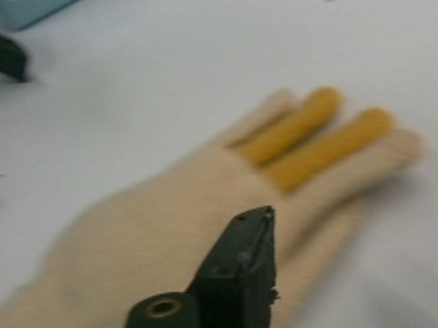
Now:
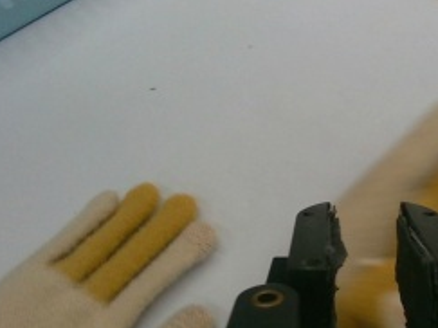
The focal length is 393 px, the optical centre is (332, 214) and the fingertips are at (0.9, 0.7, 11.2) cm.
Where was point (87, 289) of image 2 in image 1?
[267, 176]
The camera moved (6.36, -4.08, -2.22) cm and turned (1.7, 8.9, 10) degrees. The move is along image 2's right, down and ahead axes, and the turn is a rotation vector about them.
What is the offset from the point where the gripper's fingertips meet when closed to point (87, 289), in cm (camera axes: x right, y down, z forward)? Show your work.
Match in image 1: (267, 176)
Lens distortion: small
Without the rotation = (267, 176) rotated by (-1.7, -8.9, -10) degrees = (198, 204)
Disparity in x = 198 − 87 = 111 px
Pixels from centre = 198 − 332 = -134 px
Depth = (focal length × move right − pixels from centre × move ahead) ÷ disparity = (393 × 6.36 − (-134) × (-2.22)) ÷ 111 = (2499.48 − 297.48) ÷ 111 = 2202 ÷ 111 = 19.8 cm
Right of the camera ≈ -12.5 cm
Down from the camera ≈ 3.8 cm
From the fingertips = (right, down, depth) − fingertips = (-12.5, 3.8, 19.8) − (0.9, 0.7, 11.2) = (-13.4, 3.1, 8.6) cm
Would closing now pinch that exact spot? no
